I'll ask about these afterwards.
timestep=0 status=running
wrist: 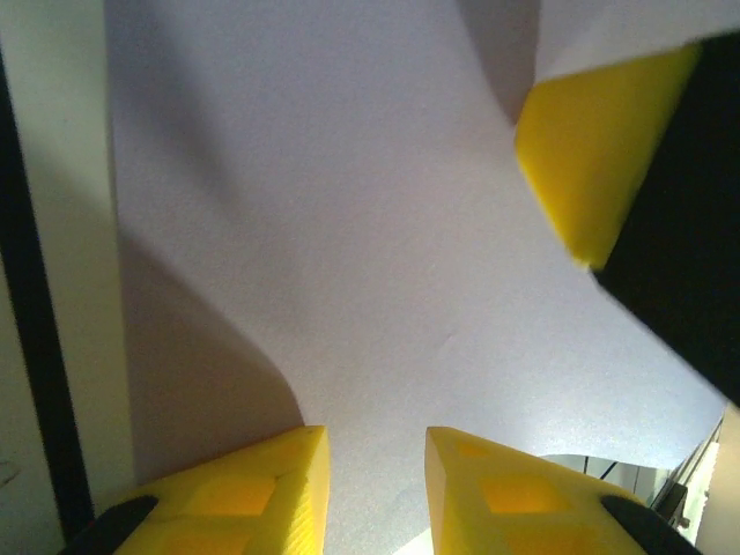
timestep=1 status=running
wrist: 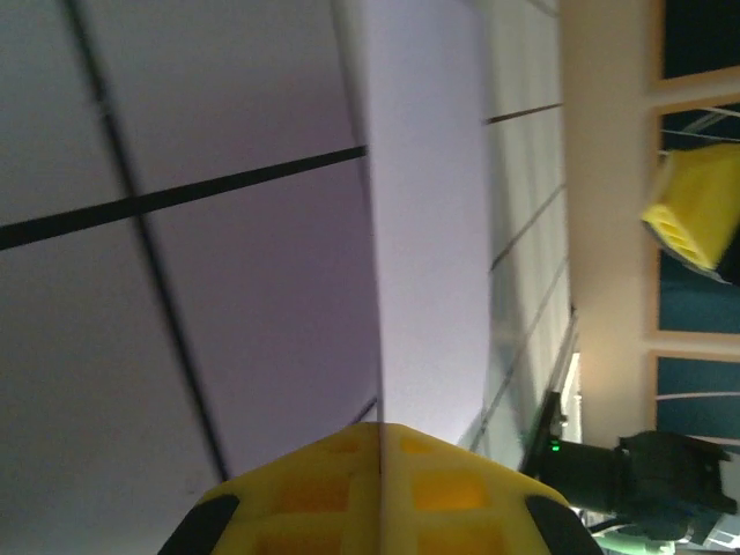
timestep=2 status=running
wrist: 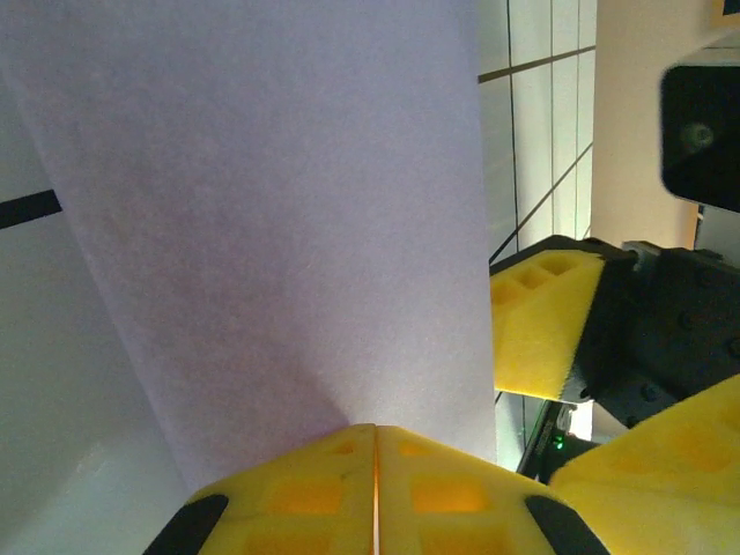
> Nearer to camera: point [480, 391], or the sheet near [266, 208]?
sheet near [266, 208]
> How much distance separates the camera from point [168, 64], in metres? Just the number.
0.081
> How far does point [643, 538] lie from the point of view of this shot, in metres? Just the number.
0.091
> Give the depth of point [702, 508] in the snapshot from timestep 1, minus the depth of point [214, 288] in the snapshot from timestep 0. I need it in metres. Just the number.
0.295
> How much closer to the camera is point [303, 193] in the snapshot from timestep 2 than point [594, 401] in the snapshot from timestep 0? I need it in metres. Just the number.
0.100
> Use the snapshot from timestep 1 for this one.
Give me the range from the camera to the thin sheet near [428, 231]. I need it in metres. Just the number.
0.238
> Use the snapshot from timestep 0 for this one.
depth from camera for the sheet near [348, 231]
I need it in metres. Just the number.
0.089
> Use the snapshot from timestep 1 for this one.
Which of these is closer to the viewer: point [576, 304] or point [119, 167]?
point [119, 167]
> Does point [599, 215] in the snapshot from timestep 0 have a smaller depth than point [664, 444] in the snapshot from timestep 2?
Yes.
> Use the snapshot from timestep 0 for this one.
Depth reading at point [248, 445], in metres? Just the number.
0.085
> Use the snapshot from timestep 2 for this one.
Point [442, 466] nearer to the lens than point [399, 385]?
Yes.
